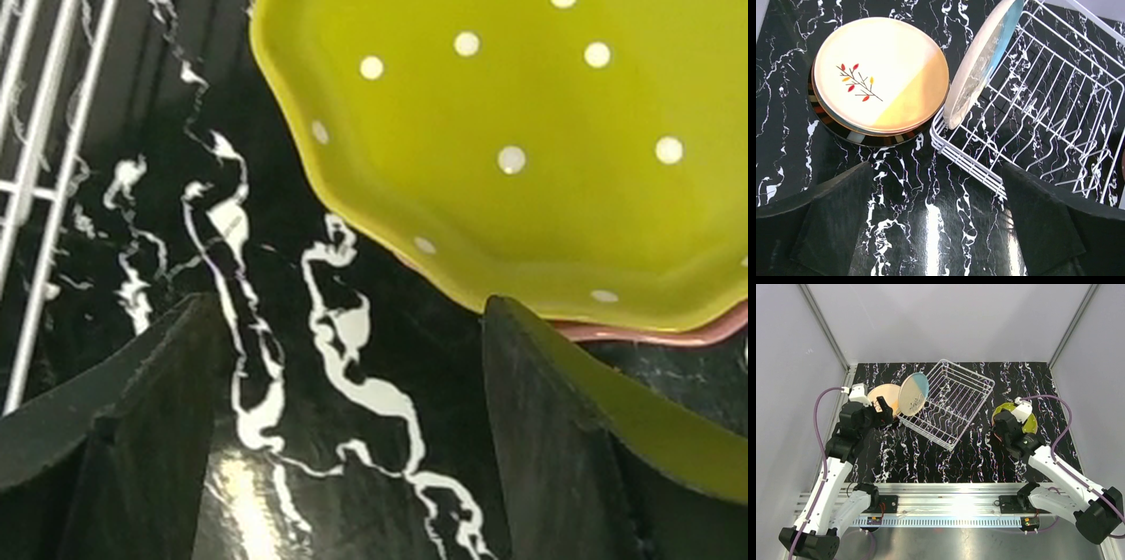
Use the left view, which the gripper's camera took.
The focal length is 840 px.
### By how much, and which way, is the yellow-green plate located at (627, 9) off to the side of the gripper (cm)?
8cm right

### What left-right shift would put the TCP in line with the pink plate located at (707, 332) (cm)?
9cm right

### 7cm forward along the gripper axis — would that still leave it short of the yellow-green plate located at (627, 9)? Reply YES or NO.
YES

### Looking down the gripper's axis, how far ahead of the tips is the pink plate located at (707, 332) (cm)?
Approx. 3cm

